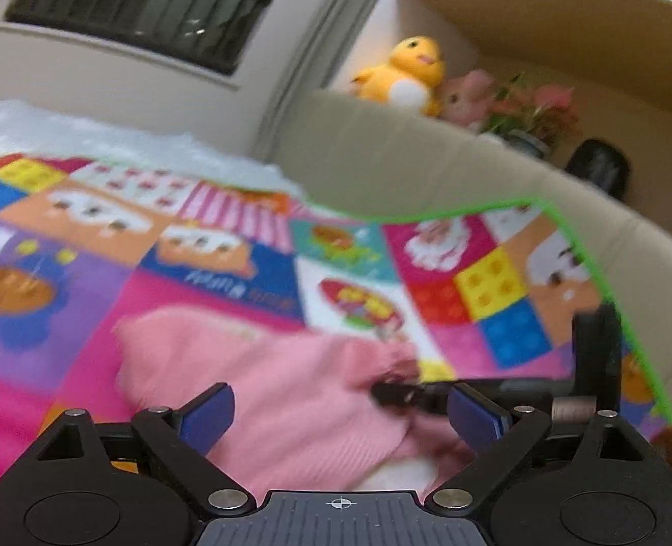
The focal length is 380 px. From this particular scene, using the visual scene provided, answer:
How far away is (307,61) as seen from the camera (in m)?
1.831

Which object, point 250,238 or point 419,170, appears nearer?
point 250,238

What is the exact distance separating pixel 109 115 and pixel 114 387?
1.919 m

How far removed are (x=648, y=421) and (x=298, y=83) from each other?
2.048 m

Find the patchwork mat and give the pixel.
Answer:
(216, 310)

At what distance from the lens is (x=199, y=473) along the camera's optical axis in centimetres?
6.5

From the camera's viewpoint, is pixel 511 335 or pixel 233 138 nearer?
pixel 511 335

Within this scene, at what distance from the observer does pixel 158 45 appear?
1.597 meters

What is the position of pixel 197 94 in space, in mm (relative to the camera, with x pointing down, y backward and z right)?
(-958, -1776, -737)

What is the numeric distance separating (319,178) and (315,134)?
191mm

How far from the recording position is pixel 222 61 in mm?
1819

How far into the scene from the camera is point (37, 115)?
682 mm

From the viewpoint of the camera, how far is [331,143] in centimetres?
106.4

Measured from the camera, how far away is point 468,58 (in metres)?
1.418

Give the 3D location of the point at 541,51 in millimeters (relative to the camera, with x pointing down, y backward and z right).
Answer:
(-837, -1084, 753)

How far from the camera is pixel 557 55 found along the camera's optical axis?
1.038 m

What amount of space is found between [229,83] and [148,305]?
189.3 centimetres

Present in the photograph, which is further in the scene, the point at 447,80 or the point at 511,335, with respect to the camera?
the point at 447,80
